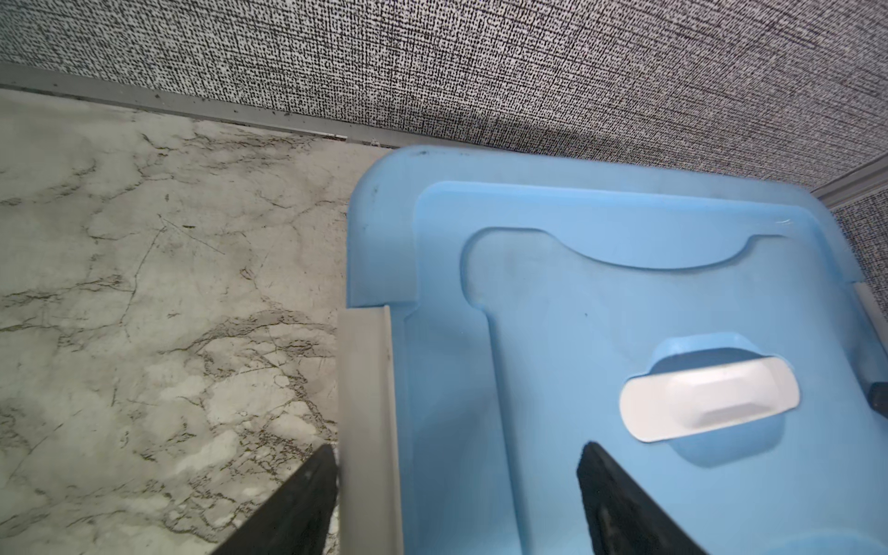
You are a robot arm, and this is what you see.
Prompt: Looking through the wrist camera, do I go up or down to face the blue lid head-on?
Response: up

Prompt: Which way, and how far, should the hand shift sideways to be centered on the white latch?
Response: right by 11.2 centimeters

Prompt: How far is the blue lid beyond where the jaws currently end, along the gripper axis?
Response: 6.7 centimeters

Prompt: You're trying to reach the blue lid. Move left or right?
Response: right

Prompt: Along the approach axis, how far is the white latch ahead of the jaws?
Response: 4.1 centimeters

